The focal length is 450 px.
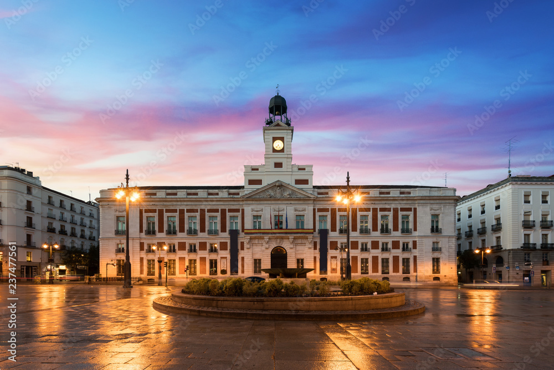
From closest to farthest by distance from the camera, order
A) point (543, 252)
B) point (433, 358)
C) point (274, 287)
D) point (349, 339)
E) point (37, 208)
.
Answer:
point (433, 358)
point (349, 339)
point (274, 287)
point (543, 252)
point (37, 208)

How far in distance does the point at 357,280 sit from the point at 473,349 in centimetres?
891

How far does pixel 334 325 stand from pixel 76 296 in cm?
2023

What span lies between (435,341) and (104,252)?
2205 inches

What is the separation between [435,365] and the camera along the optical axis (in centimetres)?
977

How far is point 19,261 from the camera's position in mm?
65500

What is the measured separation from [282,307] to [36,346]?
893 centimetres

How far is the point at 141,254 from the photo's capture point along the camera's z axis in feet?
198

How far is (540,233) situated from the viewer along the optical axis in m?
58.9

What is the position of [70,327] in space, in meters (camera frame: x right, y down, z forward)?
(-6.80, 4.66, 14.64)

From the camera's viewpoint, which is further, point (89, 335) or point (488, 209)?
point (488, 209)

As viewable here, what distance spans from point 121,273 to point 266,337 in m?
52.3

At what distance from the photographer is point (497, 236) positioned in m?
61.7

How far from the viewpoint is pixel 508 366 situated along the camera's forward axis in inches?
385

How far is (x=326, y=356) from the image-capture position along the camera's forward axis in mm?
10508

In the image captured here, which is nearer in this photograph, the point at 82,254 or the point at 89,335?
the point at 89,335

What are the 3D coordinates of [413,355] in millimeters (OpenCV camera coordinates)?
(3300, 4109, 10758)

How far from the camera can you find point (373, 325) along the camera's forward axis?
15.4 metres

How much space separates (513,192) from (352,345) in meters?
55.2

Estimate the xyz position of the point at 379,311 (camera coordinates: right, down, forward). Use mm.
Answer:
(4068, 5000, 17625)

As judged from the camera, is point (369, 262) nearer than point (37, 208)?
Yes

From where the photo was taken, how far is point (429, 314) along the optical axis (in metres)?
19.2

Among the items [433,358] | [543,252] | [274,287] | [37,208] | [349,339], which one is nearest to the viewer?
[433,358]
